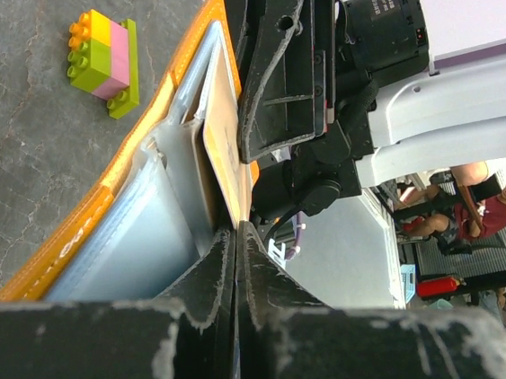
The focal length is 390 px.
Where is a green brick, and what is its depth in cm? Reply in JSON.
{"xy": [88, 72], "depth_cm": 31.9}
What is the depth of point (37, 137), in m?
0.29
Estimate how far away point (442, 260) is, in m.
3.88
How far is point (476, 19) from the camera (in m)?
0.59
